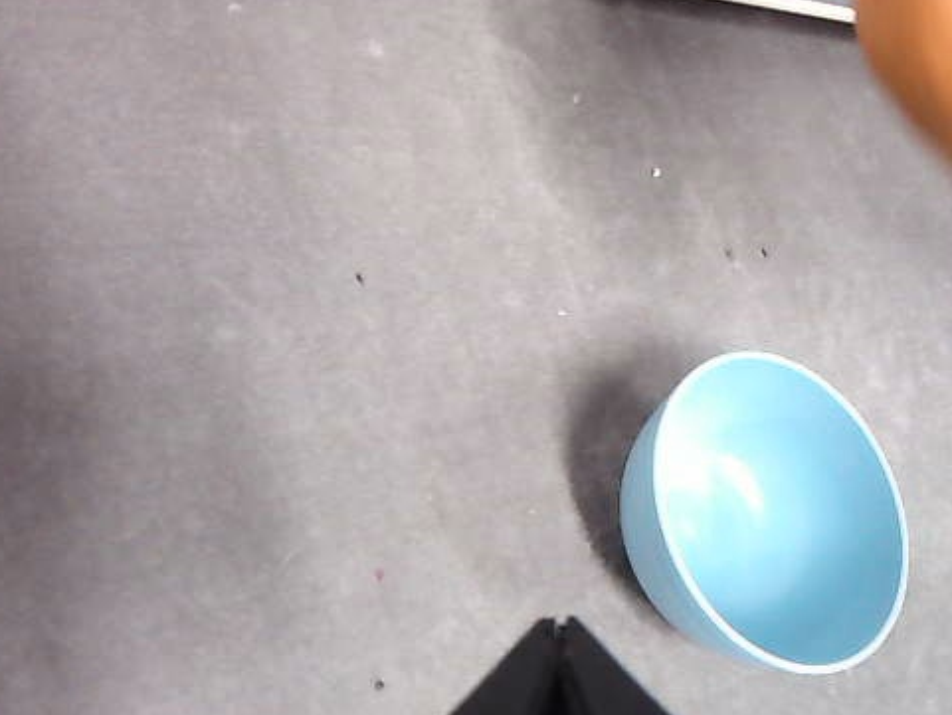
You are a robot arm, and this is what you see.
Estimate the blue bowl located at (764, 525)'s real width, not how big it looks in the image. Report lengths in cm.

11.7 cm.

Let me know the depth of the blue bowl located at (764, 525). Report lengths in cm.

38.3 cm.

